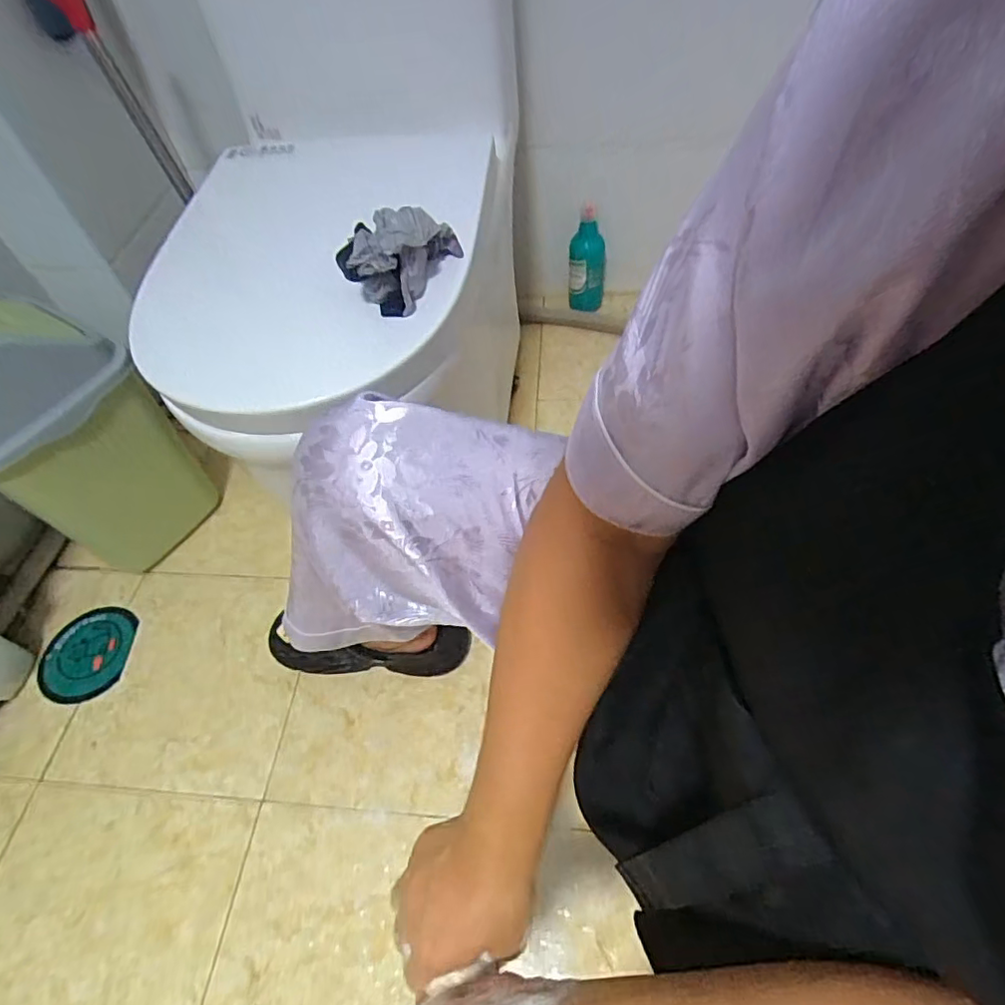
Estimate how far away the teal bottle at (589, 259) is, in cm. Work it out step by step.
Edge pixels: (587, 205), (587, 313)
Physical size ≈ 21.6 cm
Apparent size = 313 - 205 = 108 px
Focal length ≈ 560 px
Distance from the camera = focal length * physical size / apparent size = 560 * 21.6 / 108 = 112.0 cm
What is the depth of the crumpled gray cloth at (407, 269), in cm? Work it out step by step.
Edge pixels: (434, 219), (364, 298)
Physical size ≈ 9.9 cm
Apparent size = sqrt((434 - 364)^2 + (298 - 219)^2) = 106 px
Distance from the camera = focal length * physical size / apparent size = 560 * 9.9 / 106 = 52.3 cm
